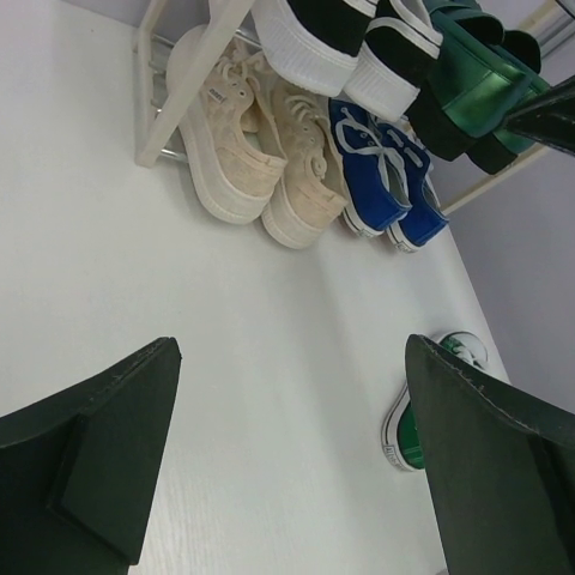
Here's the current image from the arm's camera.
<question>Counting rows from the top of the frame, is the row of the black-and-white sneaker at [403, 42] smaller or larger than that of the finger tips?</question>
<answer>The row number is smaller for the black-and-white sneaker at [403, 42].</answer>
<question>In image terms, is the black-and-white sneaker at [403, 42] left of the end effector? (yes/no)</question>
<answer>No</answer>
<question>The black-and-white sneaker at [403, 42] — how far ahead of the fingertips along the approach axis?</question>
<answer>Close to 31.7 cm.</answer>
